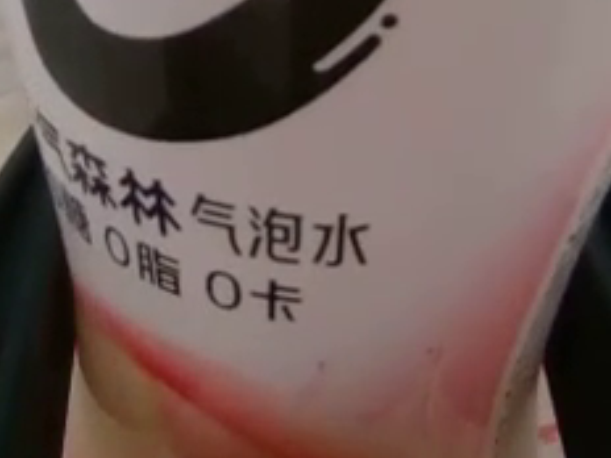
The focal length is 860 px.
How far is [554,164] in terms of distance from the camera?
2.62 inches

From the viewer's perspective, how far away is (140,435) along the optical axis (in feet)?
0.296

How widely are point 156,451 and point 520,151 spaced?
0.163 feet

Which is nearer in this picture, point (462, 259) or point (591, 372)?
point (462, 259)

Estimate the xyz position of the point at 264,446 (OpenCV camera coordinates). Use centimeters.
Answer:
(-0.4, 2.1, 8.4)

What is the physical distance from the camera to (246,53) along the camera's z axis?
0.185ft

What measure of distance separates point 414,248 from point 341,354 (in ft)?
0.042

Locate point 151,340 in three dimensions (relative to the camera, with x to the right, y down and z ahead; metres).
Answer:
(-0.014, 0.010, 0.080)

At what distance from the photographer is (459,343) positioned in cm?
7.8

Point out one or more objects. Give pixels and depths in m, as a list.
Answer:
- bottle (296, 56): 0.056 m

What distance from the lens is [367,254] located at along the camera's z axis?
2.67 inches

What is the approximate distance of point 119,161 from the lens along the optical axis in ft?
0.217

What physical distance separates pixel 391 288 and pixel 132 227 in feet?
0.071

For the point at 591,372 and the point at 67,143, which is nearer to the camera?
the point at 67,143

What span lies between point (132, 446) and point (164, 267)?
0.096ft

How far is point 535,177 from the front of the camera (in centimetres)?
6.6

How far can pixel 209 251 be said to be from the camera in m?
0.069
